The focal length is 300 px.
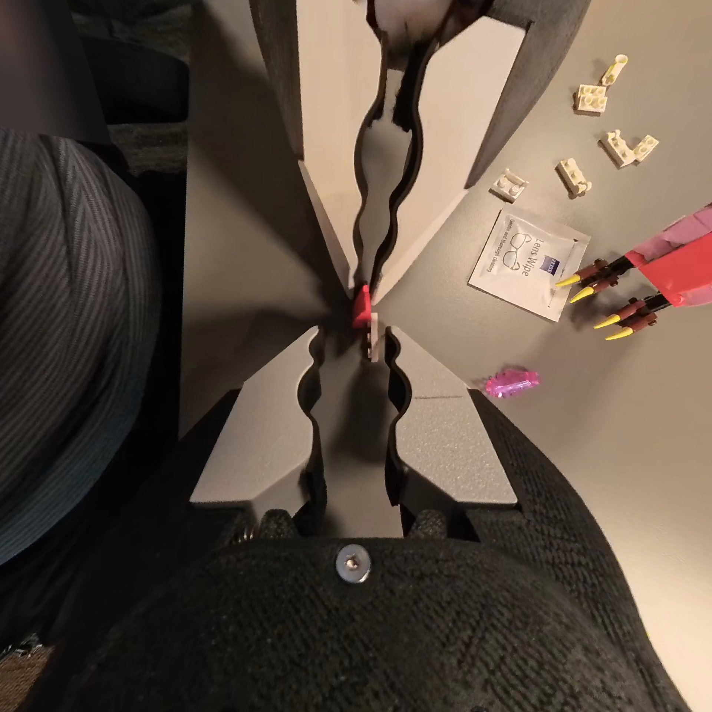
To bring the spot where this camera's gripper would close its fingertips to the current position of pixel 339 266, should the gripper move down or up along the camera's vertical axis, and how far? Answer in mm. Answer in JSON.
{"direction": "up", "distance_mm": 28}

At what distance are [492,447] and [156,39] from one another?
4.801 ft

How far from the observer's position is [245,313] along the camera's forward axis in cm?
15.8

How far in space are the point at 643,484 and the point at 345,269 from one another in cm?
17.1

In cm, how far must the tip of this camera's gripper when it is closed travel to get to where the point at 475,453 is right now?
9.3

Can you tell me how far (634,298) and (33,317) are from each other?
0.294 m

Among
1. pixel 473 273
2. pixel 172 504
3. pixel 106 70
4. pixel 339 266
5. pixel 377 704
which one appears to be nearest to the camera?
pixel 377 704

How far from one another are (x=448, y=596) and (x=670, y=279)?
0.486 ft

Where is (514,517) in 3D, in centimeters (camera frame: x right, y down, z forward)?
(3.2, 3.3, 6.0)

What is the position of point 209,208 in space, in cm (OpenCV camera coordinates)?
(-8.4, -8.5, 17.2)

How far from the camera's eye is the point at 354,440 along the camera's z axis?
0.144 metres

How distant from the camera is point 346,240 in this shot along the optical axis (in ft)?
0.404

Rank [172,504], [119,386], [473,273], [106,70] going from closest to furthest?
[172,504], [473,273], [119,386], [106,70]

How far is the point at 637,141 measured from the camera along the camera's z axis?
182 mm

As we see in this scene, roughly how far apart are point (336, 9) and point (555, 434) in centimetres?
17.9

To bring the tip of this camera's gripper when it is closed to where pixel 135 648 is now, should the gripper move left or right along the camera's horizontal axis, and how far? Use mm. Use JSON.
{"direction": "left", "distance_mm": 30}

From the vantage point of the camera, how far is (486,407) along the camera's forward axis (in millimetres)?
87

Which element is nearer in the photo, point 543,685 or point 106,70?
point 543,685

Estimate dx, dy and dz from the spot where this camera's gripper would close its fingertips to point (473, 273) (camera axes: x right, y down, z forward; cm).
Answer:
(6.4, -3.1, 0.9)

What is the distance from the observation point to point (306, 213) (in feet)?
0.563

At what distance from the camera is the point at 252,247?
0.167 metres

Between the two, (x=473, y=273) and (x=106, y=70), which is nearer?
(x=473, y=273)

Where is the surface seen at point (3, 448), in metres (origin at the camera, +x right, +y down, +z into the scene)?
(-0.167, 0.044, 0.142)

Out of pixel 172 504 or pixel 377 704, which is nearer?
pixel 377 704

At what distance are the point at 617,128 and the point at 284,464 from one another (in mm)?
268

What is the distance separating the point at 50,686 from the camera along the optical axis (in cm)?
4.1

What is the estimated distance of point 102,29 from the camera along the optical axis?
0.779 metres
